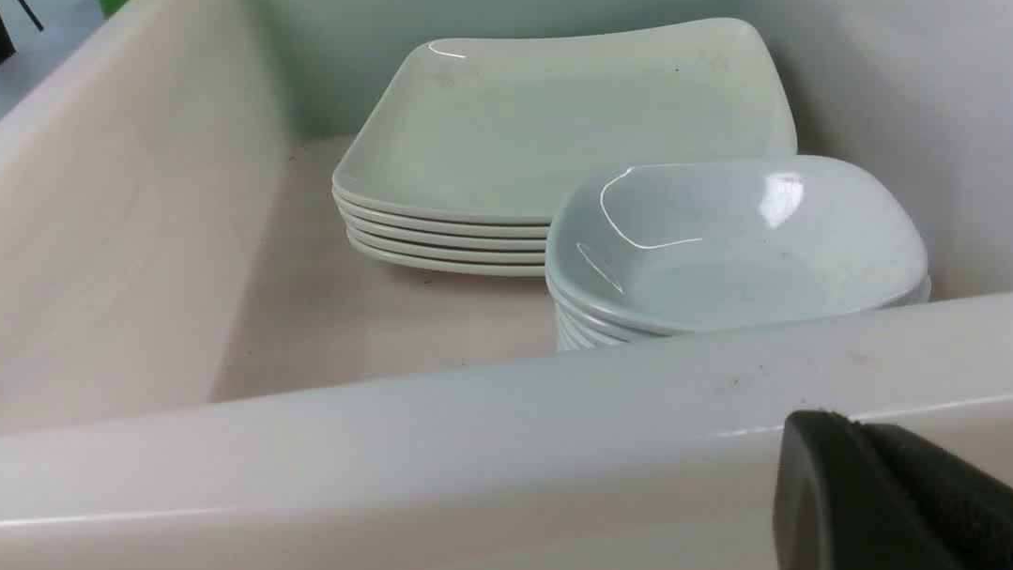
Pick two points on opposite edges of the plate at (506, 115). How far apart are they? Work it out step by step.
Real size ≈ 23.4 cm
Opposite edges: (353, 142), (789, 108)
Size in the image = √((789 − 353)² + (142 − 108)²) = 437 px
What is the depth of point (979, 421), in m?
0.141
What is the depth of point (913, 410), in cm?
14.1
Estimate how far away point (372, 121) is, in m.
0.484
